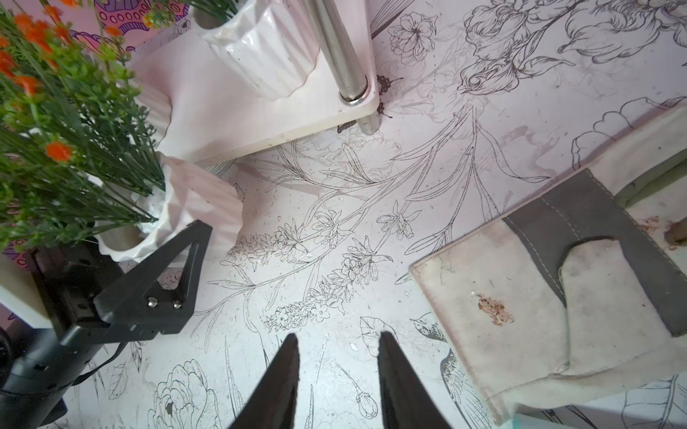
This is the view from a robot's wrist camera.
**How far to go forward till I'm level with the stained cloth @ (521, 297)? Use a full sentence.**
Measured along the approach axis, the fingertips are short of the stained cloth @ (521, 297) by 3.5 inches.

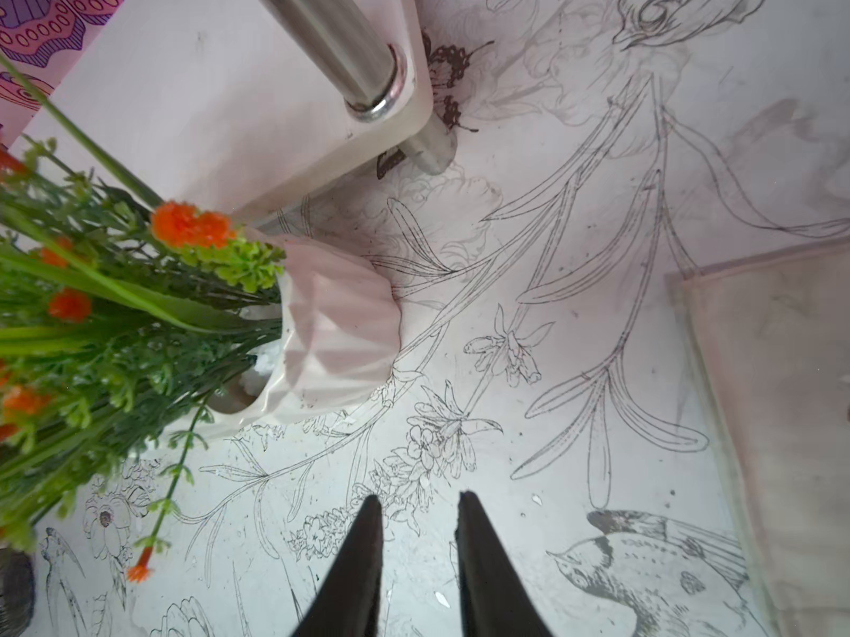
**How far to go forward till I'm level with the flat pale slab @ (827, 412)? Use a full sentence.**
Measured along the approach axis, the fingertips are short of the flat pale slab @ (827, 412) by 1.3 inches.

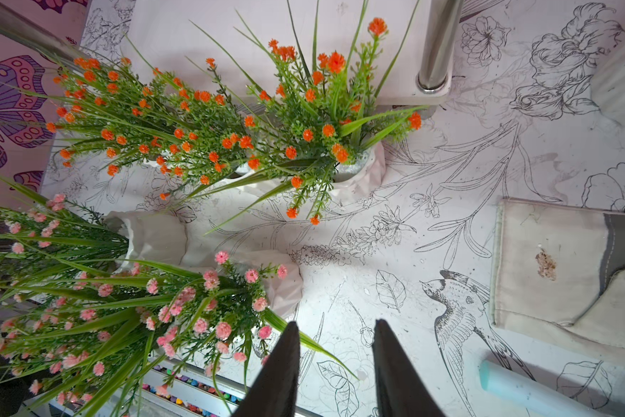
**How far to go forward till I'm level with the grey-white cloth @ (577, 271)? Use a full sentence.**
Measured along the approach axis, the fingertips are short of the grey-white cloth @ (577, 271) by 5.0 inches.

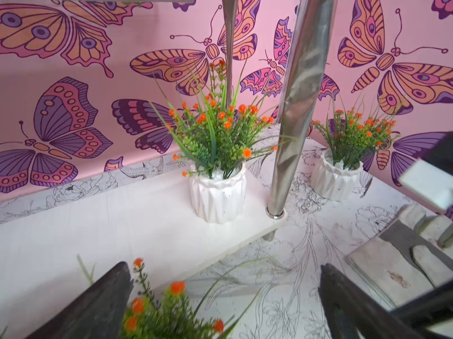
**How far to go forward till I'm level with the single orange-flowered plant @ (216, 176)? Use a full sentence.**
Measured along the approach axis, the fingertips are short of the single orange-flowered plant @ (216, 176) by 6.7 inches.

